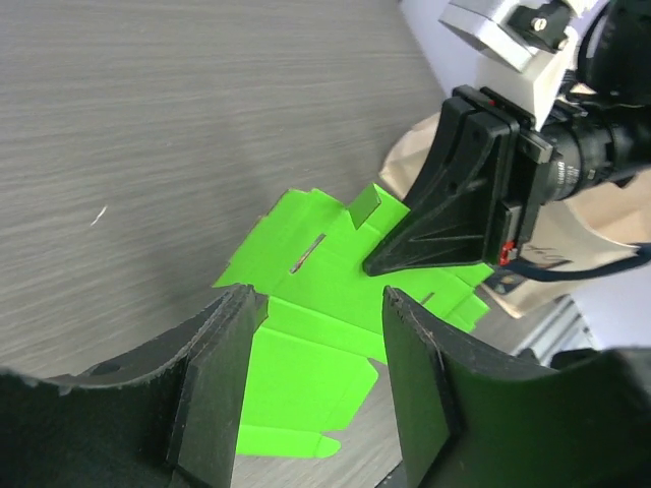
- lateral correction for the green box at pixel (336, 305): right
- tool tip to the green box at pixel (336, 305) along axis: 6.9 centimeters
